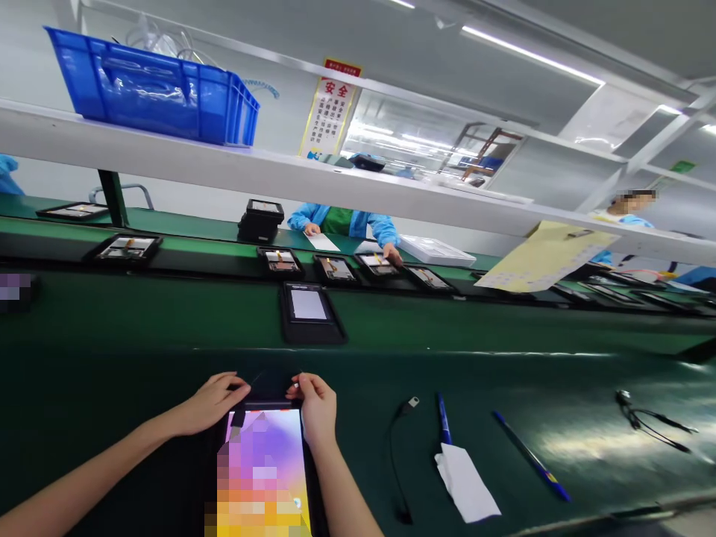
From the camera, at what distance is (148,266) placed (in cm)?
60.3

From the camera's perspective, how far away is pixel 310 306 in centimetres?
66.9

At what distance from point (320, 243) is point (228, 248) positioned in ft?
1.571

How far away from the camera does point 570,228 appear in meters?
0.471

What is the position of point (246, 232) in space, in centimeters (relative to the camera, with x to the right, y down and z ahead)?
(-48.0, -21.1, 94.8)

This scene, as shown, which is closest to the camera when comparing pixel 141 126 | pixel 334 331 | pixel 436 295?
pixel 141 126

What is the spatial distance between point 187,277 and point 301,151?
6.376 ft

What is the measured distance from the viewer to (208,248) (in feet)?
2.756

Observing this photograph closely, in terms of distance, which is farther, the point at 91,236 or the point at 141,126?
the point at 91,236

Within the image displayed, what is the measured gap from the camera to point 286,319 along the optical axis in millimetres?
586

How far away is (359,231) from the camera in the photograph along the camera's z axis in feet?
5.042

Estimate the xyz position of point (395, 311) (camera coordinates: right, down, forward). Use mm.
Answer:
(109, 179, 799)

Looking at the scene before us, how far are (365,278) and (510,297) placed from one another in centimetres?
76.4

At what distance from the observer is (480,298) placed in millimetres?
1180

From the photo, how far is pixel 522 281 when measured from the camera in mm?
539

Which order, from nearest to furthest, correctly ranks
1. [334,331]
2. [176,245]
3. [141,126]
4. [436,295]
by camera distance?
[141,126], [334,331], [176,245], [436,295]

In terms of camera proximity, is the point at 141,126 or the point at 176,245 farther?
the point at 176,245

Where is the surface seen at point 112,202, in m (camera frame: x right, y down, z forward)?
(-0.850, -0.313, 0.658)

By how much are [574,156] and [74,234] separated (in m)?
3.267

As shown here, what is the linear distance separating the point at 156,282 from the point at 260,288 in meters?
0.289

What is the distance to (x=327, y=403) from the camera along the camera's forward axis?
0.360 metres

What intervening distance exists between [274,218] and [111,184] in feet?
1.867
